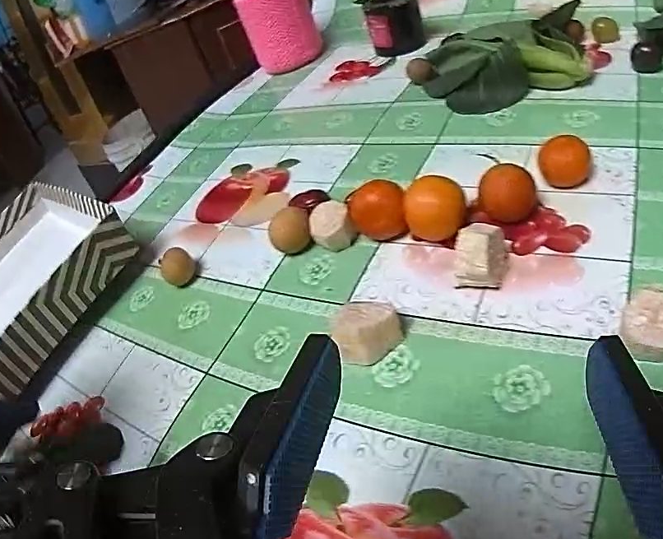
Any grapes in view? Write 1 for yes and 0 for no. 1
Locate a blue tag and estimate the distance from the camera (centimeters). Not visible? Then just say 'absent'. absent
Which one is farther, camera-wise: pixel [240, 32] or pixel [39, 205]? Pixel [240, 32]
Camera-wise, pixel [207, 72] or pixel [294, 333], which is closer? Pixel [294, 333]
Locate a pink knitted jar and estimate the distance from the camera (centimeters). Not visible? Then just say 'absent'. [277, 16], 50 cm
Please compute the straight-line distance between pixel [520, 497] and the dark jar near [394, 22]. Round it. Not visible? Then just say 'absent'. About 44 cm
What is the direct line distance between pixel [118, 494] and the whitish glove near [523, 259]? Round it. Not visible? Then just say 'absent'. absent
